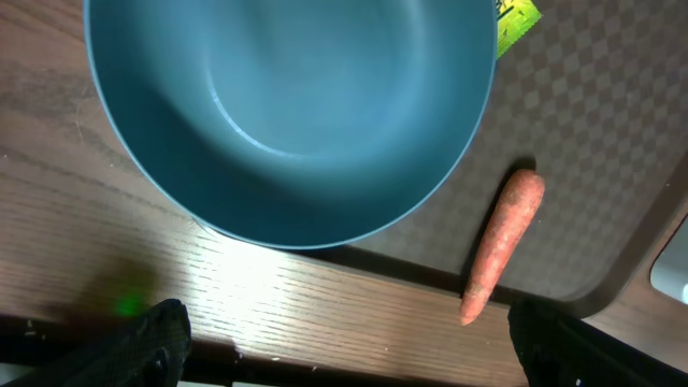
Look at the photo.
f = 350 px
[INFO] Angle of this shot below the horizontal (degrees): 67
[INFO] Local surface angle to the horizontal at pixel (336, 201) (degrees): 53
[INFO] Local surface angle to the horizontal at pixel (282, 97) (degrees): 5
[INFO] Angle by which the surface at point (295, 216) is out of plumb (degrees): 26
